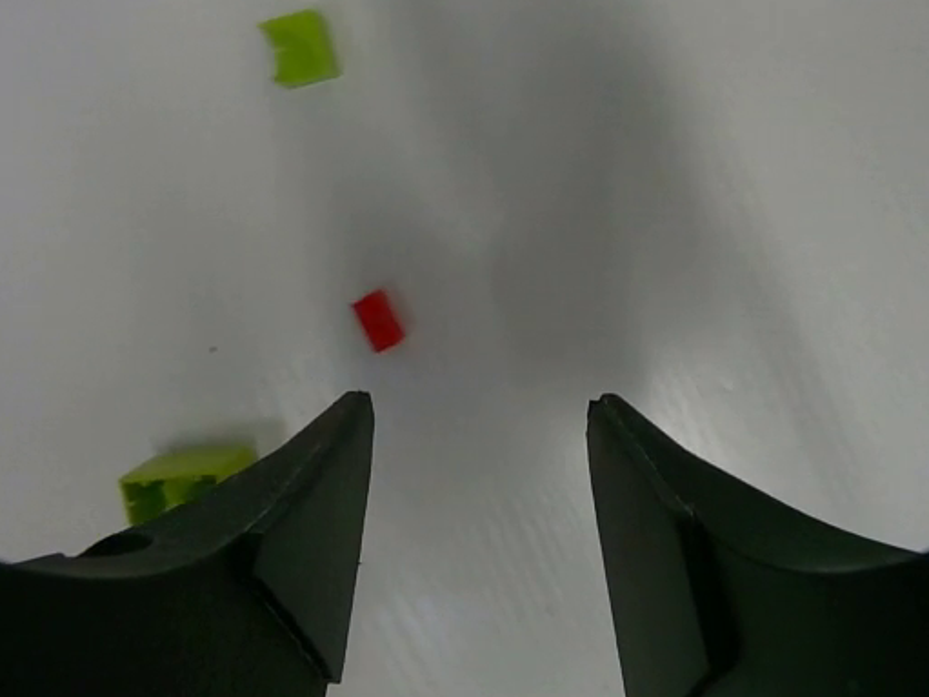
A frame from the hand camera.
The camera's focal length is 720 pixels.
Query: If y coordinates were measured upward from the bottom edge of the photo, which of the tiny yellow-green lego at pixel <299, 37> or the small yellow-green lego at pixel <169, 481> would have the smaller y?
Result: the small yellow-green lego
Query: If the photo is revealed on screen with a downward wipe, which of the tiny yellow-green lego at pixel <299, 37> or the small yellow-green lego at pixel <169, 481> shows up first?
Result: the tiny yellow-green lego
